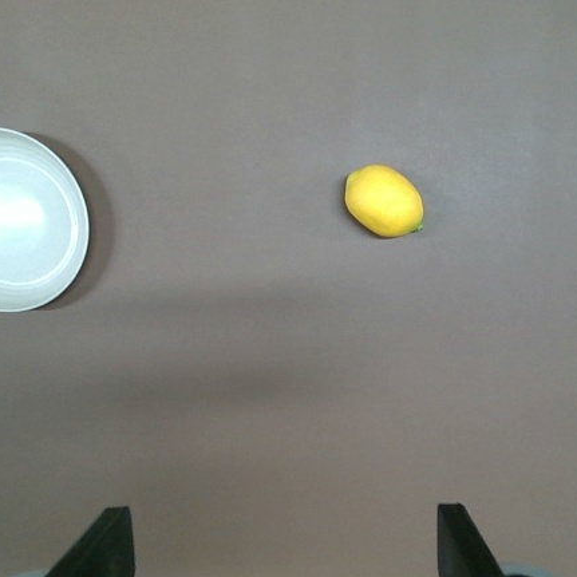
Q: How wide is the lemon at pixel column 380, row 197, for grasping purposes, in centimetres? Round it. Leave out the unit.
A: 8
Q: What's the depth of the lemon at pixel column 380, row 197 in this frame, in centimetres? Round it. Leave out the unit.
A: 50
